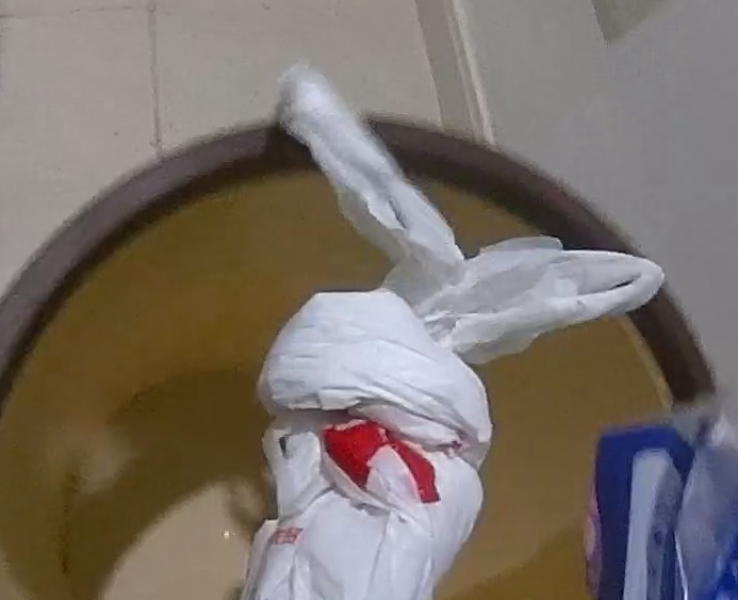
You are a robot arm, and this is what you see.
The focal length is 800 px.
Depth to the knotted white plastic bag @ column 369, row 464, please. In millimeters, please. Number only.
144
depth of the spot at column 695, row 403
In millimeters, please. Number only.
247
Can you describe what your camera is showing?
A white plastic bag with red markings, tied in a knot, is in front of a round brown object with a dark rim, with something blue and white at the lower right.
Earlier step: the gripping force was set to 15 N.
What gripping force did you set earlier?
The gripping force was set to 15 N.
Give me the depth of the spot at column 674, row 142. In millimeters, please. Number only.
557
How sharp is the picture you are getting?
Somewhat soft and grainy
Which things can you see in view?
I can see a tied plastic bag, a round brown object with a dark rim, a blue and white item, and a pale tiled floor.
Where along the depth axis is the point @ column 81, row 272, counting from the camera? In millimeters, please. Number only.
191
